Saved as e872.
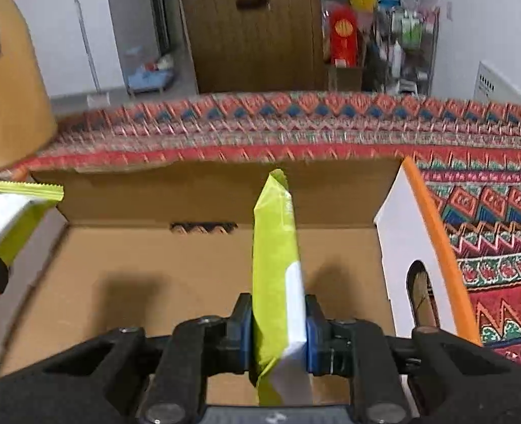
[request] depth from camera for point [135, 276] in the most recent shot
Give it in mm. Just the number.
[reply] 280
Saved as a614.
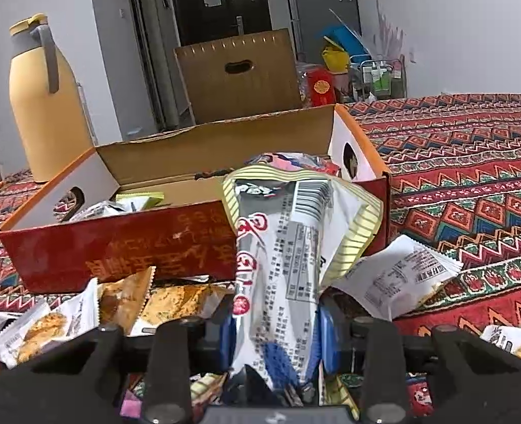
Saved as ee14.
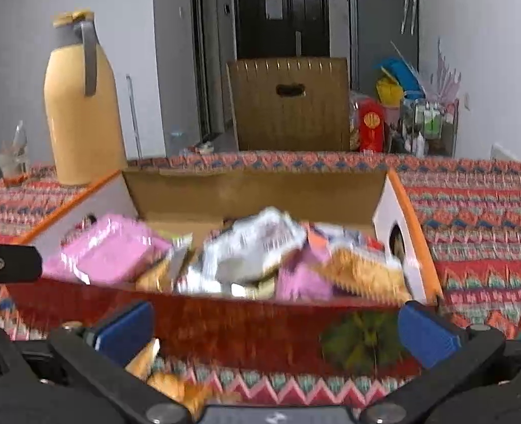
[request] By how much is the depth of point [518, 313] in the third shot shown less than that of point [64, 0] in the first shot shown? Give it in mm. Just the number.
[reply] 1853
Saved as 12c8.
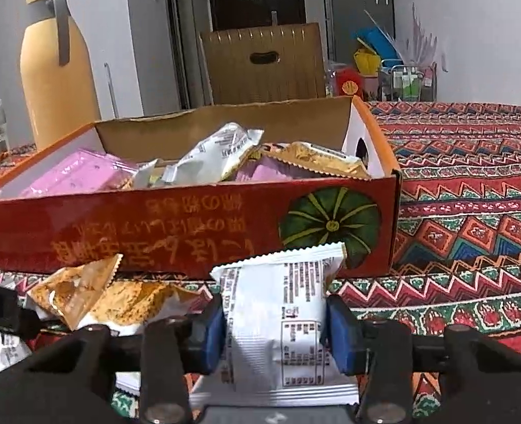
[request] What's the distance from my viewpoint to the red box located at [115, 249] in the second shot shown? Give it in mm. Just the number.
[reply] 269
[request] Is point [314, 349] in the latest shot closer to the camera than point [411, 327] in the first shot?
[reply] yes
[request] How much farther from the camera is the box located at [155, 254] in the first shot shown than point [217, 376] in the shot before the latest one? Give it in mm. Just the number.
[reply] 62
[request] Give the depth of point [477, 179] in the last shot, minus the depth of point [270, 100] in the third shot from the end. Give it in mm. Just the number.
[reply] -887
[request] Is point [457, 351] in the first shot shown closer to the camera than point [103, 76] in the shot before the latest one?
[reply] yes
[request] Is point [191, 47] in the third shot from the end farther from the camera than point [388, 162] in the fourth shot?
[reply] yes
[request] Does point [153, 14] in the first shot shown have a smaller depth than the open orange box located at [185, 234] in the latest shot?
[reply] no
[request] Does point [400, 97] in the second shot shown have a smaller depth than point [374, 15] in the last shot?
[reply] yes
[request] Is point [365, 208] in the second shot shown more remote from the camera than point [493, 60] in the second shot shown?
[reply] no
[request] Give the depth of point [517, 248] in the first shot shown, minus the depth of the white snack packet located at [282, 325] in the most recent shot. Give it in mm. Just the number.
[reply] 152
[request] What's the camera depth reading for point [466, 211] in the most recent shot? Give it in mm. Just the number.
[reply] 283
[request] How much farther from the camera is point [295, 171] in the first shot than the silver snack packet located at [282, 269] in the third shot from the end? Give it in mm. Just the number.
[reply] 150
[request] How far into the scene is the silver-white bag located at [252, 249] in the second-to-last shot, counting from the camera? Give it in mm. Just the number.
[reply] 256
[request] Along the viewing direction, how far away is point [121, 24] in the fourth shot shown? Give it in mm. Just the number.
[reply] 2433
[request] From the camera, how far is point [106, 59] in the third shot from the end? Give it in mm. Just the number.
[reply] 2550
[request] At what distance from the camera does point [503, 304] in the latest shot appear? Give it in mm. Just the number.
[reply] 184
